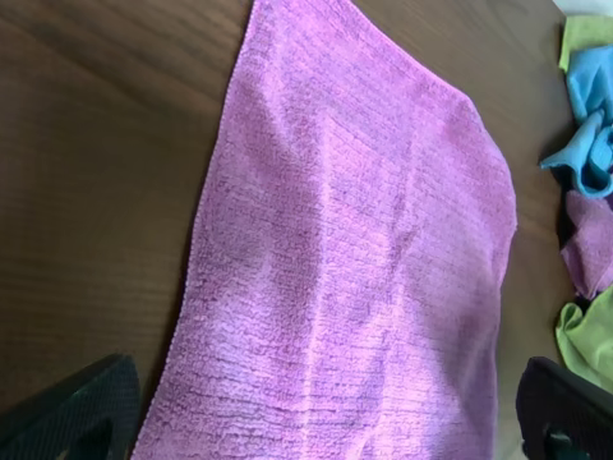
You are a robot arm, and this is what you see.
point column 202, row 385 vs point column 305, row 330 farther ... point column 305, row 330
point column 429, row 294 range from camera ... 31.3 centimeters
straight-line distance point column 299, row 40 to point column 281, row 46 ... 1.6 centimeters
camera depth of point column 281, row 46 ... 24.7 centimeters
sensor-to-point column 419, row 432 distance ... 28.8 centimeters
